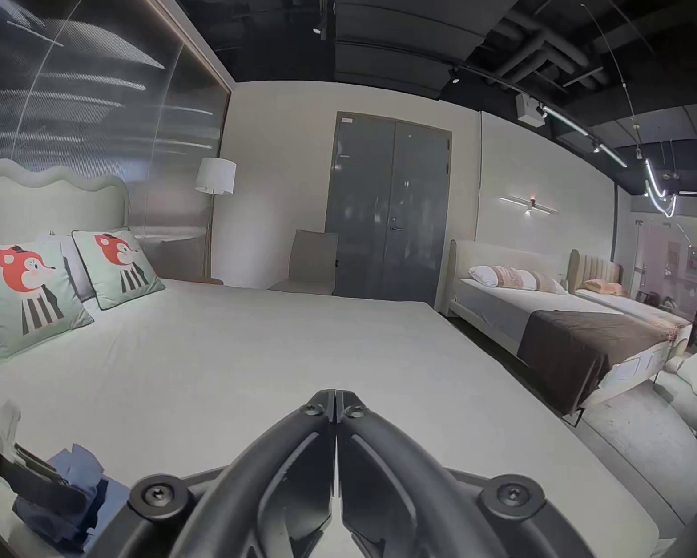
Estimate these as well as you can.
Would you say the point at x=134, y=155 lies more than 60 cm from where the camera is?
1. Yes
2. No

1

